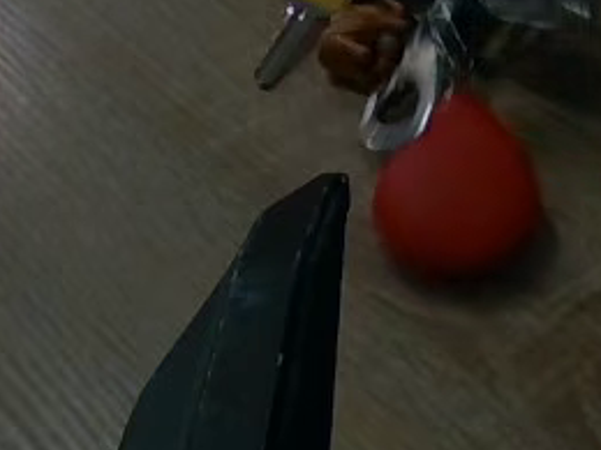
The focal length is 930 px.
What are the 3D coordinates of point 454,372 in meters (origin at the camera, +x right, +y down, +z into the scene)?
(0.035, 0.033, 0.209)

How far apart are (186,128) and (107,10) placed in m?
0.074

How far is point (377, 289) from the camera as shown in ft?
0.745

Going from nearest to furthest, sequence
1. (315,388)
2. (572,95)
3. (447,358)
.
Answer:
1. (315,388)
2. (447,358)
3. (572,95)

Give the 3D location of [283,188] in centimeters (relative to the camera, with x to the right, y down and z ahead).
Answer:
(-0.4, -1.0, 25.4)

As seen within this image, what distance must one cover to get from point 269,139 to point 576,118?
0.296ft

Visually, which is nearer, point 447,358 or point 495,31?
point 447,358

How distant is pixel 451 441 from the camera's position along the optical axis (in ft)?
0.652

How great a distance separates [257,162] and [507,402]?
3.92 inches

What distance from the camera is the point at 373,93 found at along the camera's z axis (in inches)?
10.70

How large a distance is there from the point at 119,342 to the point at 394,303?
2.54 inches

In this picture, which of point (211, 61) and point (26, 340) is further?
point (211, 61)

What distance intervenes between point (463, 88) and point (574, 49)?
5.2cm

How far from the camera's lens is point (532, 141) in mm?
256

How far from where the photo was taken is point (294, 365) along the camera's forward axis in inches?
3.11

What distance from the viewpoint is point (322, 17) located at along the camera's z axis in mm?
300

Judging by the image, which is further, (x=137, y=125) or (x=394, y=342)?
(x=137, y=125)

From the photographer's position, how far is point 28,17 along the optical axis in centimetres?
32.2

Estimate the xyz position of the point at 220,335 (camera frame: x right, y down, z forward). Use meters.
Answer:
(-0.006, 0.009, 0.081)

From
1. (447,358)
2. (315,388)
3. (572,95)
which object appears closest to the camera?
(315,388)

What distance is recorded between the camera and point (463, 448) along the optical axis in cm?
19.7

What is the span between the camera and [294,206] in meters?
0.101

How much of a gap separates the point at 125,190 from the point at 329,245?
17.0cm
